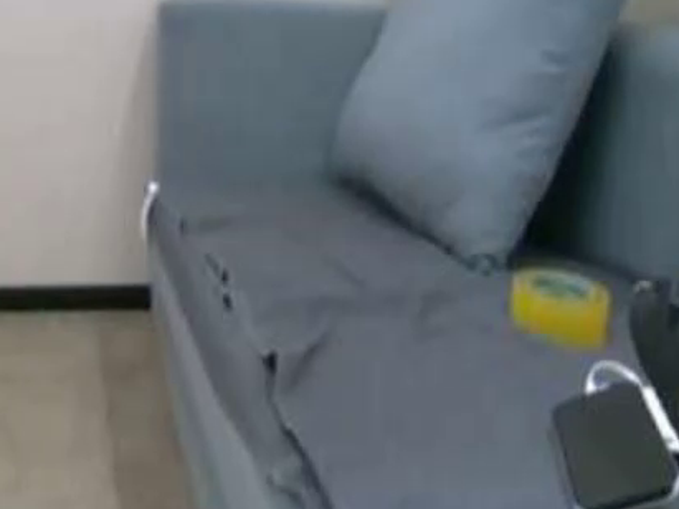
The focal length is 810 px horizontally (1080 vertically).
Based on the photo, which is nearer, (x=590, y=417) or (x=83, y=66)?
(x=590, y=417)

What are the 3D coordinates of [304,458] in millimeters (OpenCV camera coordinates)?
(-31, 131, 686)

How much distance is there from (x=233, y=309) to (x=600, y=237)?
647 millimetres

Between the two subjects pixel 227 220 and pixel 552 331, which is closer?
pixel 552 331

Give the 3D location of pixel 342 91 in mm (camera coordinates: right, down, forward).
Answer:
(0, -272, 1828)

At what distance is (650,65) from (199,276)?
2.292 feet

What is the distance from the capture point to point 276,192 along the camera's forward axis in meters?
1.62

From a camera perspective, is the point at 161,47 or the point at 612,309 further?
the point at 161,47

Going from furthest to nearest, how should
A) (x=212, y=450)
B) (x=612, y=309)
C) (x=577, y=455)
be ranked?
(x=612, y=309), (x=212, y=450), (x=577, y=455)

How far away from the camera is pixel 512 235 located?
4.200 feet

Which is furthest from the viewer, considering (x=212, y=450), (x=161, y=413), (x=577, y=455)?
(x=161, y=413)

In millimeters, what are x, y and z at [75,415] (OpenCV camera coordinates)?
(-499, 227, 1457)

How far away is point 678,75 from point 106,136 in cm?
120.4

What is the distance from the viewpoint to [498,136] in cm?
128.4

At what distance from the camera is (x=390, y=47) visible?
1637mm

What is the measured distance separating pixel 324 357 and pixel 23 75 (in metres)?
1.20

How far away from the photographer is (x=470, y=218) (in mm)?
1273

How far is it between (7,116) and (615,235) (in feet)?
4.22

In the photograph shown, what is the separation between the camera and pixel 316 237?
1.31 metres

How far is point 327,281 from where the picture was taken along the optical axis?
1.10 m

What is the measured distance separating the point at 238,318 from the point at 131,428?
57.0 centimetres

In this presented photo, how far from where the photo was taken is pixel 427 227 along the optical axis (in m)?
1.36

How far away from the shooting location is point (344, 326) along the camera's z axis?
3.195 feet
